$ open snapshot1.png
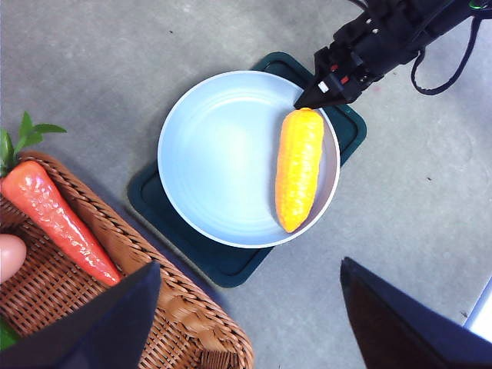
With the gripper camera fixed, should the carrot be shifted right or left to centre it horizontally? Right.
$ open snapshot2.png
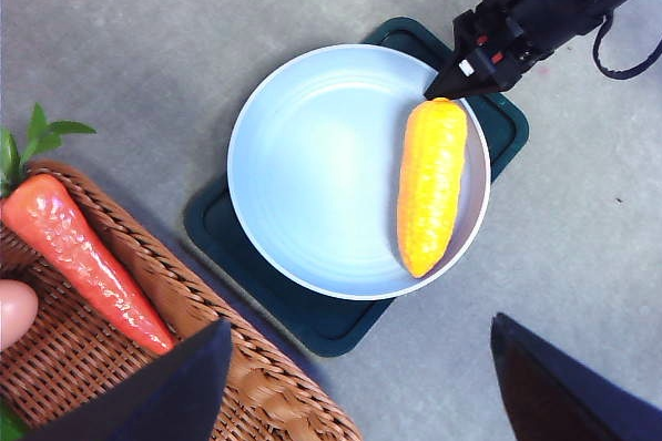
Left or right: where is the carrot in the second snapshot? Left.
